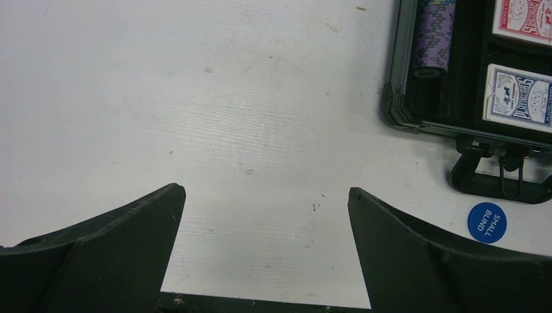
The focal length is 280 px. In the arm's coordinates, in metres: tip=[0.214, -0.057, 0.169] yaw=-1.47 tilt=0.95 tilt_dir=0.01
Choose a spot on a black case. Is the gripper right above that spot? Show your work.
Black case: pixel (433, 107)
Where the gripper would land: (253, 183)
Offset right in the picture ≈ 0.199 m
Offset up in the picture ≈ 0.085 m
Picture right, in the arm's axes = (cos(yaw), sin(yaw)) = (cos(-1.47), sin(-1.47)) = (0.101, -0.995)
Picture up, in the arm's axes = (-sin(yaw), cos(yaw)) = (0.995, 0.101)
Move = offset right * picture right + offset up * picture up = 0.199 * (0.101, -0.995) + 0.085 * (0.995, 0.101) = (0.105, -0.189) m
New position = tip + move = (0.214, -0.057) + (0.105, -0.189) = (0.319, -0.246) m
Distance to move = sqrt(0.105^2 + (-0.189)^2) = 0.216 m
Lined up (within 0.02 m)? 0.216 >= 0.02, so no
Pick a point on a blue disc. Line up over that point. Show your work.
Blue disc: pixel (487, 223)
Where the gripper would land: (253, 183)
Offset right in the picture ≈ 0.284 m
Offset up in the picture ≈ -0.048 m
Picture right, in the arm's axes = (cos(yaw), sin(yaw)) = (cos(-1.47), sin(-1.47)) = (0.101, -0.995)
Picture up, in the arm's axes = (-sin(yaw), cos(yaw)) = (0.995, 0.101)
Move = offset right * picture right + offset up * picture up = 0.284 * (0.101, -0.995) + (-0.048) * (0.995, 0.101) = (-0.019, -0.287) m
New position = tip + move = (0.214, -0.057) + (-0.019, -0.287) = (0.195, -0.344) m
Distance to move = sqrt((-0.019)^2 + (-0.287)^2) = 0.288 m
Lined up to begin with (within 0.02 m)? 0.288 >= 0.02, so no
